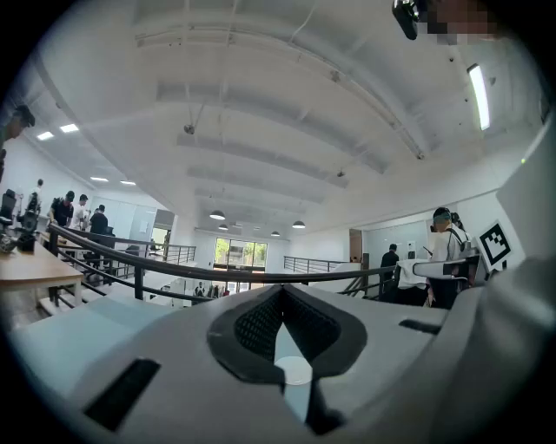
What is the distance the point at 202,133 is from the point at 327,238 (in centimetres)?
586.6

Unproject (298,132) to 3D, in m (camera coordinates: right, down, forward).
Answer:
(0.396, -1.821, 2.389)

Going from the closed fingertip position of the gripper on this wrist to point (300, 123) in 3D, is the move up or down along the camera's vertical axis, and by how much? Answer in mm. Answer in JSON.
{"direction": "up", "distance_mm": 2048}

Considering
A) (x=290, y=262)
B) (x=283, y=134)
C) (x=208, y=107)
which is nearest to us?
(x=208, y=107)

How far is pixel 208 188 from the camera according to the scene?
16.804 feet

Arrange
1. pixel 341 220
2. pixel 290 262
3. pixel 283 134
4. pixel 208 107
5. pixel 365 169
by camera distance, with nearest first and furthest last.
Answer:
pixel 208 107
pixel 283 134
pixel 365 169
pixel 341 220
pixel 290 262

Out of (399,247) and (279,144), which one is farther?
(399,247)

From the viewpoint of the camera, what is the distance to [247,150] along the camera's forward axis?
3.37 metres

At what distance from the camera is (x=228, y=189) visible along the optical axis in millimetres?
5188

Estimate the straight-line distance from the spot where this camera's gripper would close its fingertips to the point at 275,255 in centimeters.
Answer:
765.9

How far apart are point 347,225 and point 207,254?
278.89 inches

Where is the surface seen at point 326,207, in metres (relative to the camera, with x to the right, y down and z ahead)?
(2.133, -0.595, 5.754)

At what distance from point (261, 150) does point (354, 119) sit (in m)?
2.39

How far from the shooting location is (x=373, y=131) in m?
2.19

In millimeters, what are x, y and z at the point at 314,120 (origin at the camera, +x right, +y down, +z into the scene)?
(718, -2075, 2272)

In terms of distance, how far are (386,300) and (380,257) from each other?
5.16 metres

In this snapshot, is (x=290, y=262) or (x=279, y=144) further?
(x=290, y=262)

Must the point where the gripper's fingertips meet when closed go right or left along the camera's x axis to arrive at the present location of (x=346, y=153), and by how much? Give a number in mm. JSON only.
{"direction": "right", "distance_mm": 1606}

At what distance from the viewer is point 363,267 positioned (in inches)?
137.65

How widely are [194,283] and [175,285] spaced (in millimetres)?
1059

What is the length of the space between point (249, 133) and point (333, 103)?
1.94 meters

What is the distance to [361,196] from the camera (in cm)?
410.7

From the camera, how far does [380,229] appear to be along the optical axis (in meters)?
4.88

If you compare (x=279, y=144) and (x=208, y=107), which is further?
(x=279, y=144)

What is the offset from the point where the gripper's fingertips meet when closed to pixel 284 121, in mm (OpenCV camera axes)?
(99, -1998, 2114)

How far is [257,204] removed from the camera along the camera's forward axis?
609.8 centimetres

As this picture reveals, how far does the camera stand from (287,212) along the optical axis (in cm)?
707.3
